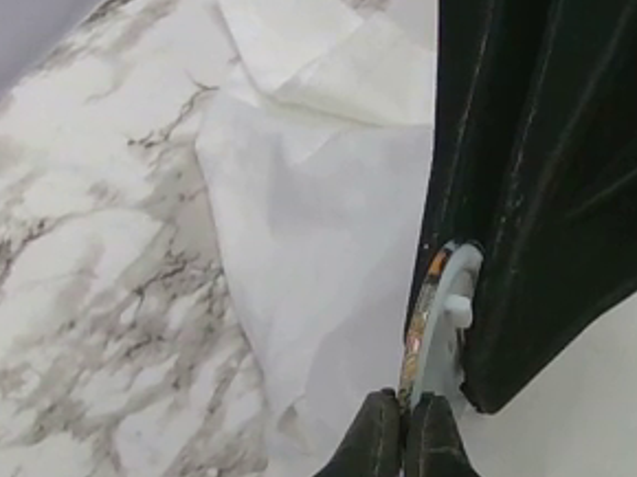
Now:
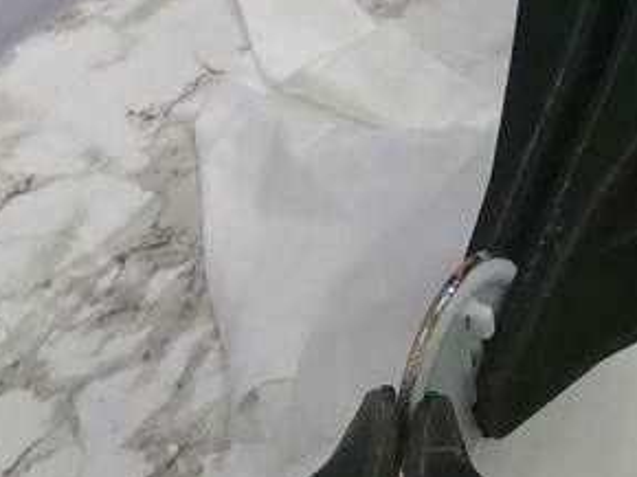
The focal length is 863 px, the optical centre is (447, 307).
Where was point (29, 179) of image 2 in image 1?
[41, 222]
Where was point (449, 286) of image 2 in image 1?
moved
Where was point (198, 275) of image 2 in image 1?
[217, 298]
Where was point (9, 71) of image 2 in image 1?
[9, 115]
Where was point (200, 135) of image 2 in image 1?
[203, 155]
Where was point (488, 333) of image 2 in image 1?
moved
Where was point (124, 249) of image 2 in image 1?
[141, 281]
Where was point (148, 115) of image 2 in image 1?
[148, 142]
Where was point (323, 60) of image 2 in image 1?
[314, 62]
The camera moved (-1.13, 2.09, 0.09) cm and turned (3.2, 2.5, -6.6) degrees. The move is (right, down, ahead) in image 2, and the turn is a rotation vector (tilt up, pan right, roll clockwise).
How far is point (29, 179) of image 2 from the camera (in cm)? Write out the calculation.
In image 1: (41, 222)
Lens distortion: small
Corrected for the turn = (41, 222) rotated by (-3.2, -2.5, 6.6) degrees = (6, 220)
Parallax in y = 220 - 179 = 41 px
Pixels from centre = 220 - 307 = -87 px
Depth = (focal length * move down - pixels from centre * move ahead) / parallax = (863 * 2.09 - (-87) * 0.09) / 41 = (1803.67 - (-7.83)) / 41 = 1811.5 / 41 = 44.2 cm
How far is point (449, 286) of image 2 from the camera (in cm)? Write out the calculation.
In image 1: it moved, so can't triangulate
Estimated depth: about 15.3 cm
